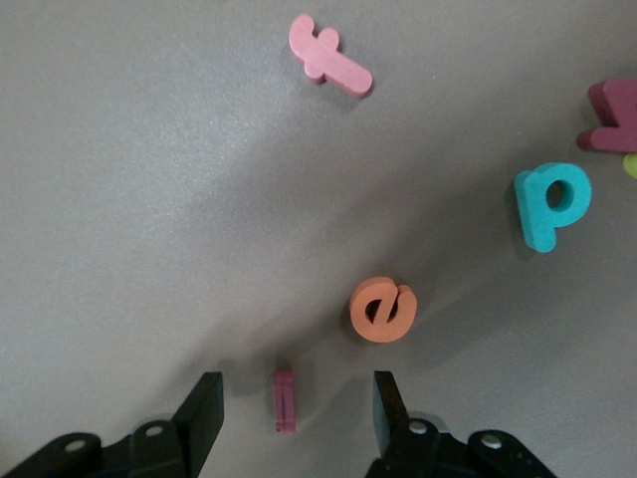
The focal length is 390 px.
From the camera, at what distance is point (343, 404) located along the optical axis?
168 mm

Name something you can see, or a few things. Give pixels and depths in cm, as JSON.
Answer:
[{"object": "dark red letter", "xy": [612, 114], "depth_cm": 13.7}, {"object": "pink t-like letter", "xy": [330, 62], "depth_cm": 13.2}]

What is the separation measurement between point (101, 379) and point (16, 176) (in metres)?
0.089

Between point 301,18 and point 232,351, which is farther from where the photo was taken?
point 232,351

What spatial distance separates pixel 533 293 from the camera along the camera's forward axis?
15.7cm

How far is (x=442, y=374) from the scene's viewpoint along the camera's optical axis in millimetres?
165

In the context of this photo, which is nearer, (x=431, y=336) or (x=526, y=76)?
(x=526, y=76)

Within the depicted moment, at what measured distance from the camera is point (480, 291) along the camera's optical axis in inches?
6.19

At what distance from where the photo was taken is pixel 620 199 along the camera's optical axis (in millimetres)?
150

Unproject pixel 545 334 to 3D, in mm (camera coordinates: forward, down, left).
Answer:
(161, 38, -95)

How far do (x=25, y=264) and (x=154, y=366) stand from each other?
66mm

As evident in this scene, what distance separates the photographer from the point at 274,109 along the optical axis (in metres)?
0.142

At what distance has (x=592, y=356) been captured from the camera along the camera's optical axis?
164 mm

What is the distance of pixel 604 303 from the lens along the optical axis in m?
0.159

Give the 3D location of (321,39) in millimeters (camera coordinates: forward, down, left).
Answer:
(131, -69, 0)

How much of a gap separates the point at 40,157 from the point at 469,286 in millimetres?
174

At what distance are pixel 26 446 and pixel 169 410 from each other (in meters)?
0.067
